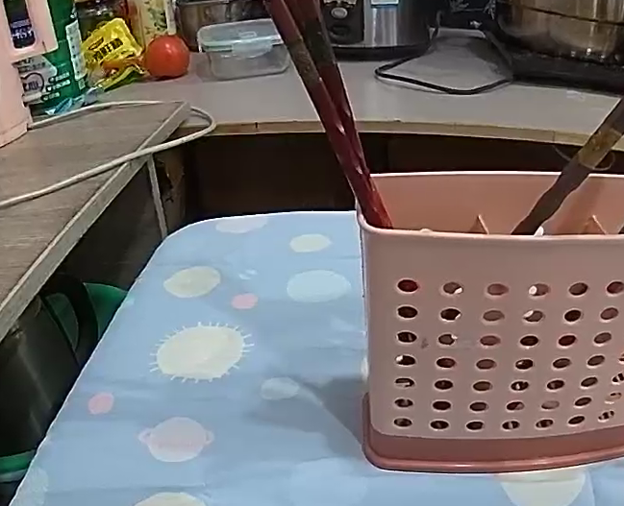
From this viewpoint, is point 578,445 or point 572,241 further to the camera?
point 578,445

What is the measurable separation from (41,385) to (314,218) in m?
0.343

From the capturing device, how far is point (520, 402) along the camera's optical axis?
10.90 inches

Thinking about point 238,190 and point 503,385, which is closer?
point 503,385

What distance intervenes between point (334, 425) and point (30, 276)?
0.233 metres

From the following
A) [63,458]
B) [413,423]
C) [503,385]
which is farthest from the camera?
[63,458]

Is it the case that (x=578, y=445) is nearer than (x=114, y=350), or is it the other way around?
(x=578, y=445)

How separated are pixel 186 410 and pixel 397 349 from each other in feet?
0.503

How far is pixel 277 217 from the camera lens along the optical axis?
56.7cm

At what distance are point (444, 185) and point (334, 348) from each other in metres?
0.154

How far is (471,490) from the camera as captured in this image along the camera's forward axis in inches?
11.24

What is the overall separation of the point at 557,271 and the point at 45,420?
1.808ft

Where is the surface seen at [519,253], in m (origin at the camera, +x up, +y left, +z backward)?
(0.002, -0.083, -0.229)

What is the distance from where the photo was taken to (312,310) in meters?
0.432

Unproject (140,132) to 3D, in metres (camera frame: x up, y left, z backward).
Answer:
(0.135, 0.183, -0.618)

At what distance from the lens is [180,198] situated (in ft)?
2.884

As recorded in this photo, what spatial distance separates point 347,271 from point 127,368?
0.189 metres

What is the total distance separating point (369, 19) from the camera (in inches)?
35.62

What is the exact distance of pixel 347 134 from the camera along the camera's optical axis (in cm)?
23.7

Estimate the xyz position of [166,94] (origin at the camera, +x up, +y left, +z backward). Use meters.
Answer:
(0.243, 0.213, -0.850)

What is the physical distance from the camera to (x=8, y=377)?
0.545 meters

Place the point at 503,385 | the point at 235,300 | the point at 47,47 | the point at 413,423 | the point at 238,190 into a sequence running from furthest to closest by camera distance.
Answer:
1. the point at 238,190
2. the point at 47,47
3. the point at 235,300
4. the point at 413,423
5. the point at 503,385

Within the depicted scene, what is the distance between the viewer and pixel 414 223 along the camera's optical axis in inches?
11.52
